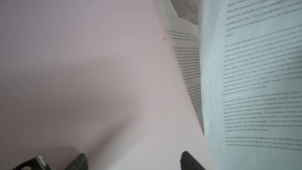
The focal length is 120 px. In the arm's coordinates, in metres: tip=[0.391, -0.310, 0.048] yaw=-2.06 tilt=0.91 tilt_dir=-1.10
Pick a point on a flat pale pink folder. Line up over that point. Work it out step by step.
Flat pale pink folder: at (59, 54)
Where the gripper would land: (116, 153)
Gap right in the picture ≈ -0.057 m
Gap up in the picture ≈ 0.077 m
Picture right, in the arm's axes = (cos(yaw), sin(yaw)) = (cos(-2.06), sin(-2.06)) = (-0.470, -0.883)
Picture up, in the arm's axes = (-sin(yaw), cos(yaw)) = (0.883, -0.470)
Move = gap right × picture right + gap up × picture up = -0.057 × (-0.470, -0.883) + 0.077 × (0.883, -0.470) = (0.095, 0.014) m
Goal = tip + move = (0.391, -0.310) + (0.095, 0.014) = (0.486, -0.296) m
Distance to move = √(0.095² + 0.014²) = 0.096 m
Lined up before the move (within 0.02 m)? 0.096 ≥ 0.02, so no
